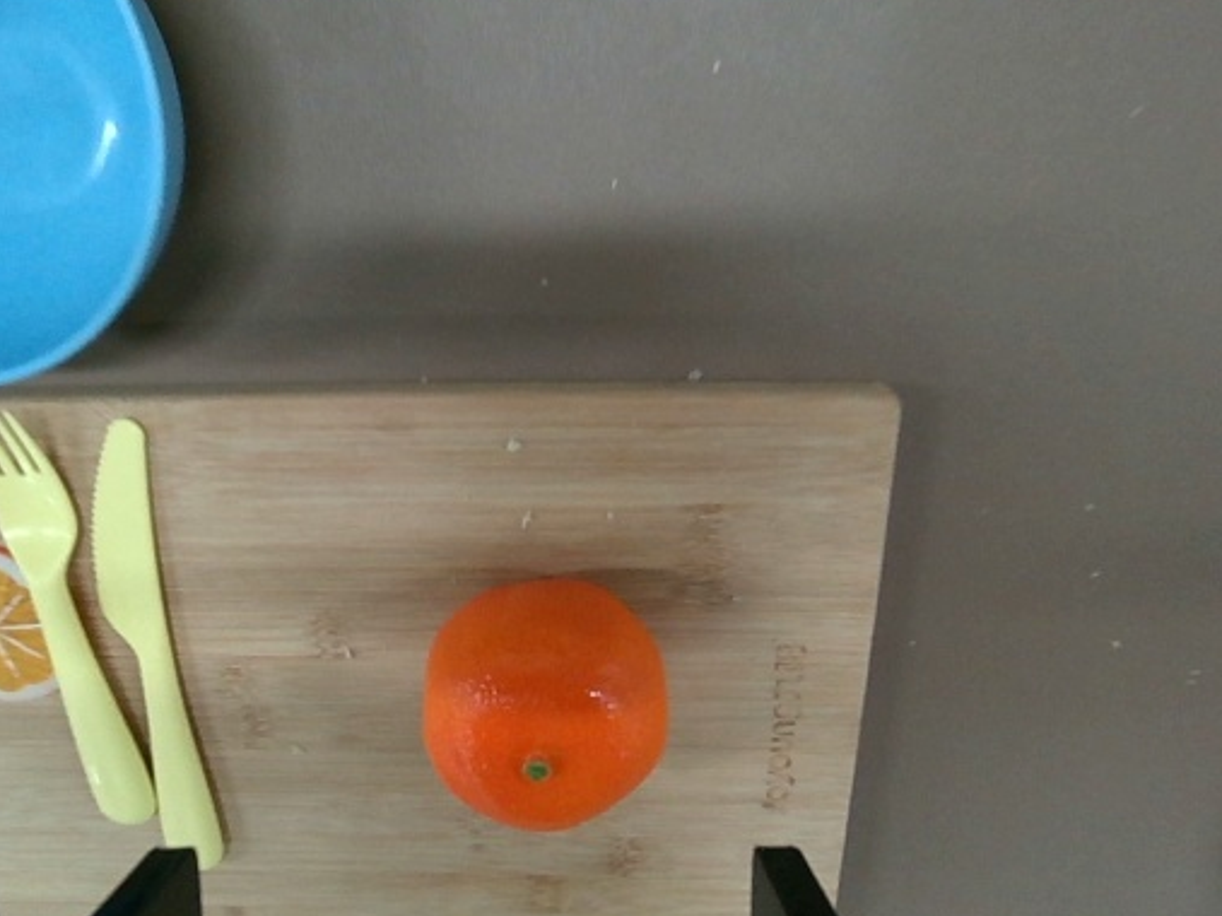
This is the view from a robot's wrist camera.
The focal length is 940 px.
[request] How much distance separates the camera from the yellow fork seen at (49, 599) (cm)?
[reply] 30.2 centimetres
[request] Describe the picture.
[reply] A wooden cutting board on a grey surface holds a whole orange fruit, a yellow fork and knife, and part of a citrus slice, with a blue dish at the upper left and black gripper fingers at the bottom edge.
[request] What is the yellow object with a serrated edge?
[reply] A knife
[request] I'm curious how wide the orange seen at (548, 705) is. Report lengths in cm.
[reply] 7.0 centimetres
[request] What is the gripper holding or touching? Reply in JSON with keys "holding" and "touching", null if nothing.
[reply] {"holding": null, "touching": null}
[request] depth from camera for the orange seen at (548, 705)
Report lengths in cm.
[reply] 25.4 centimetres
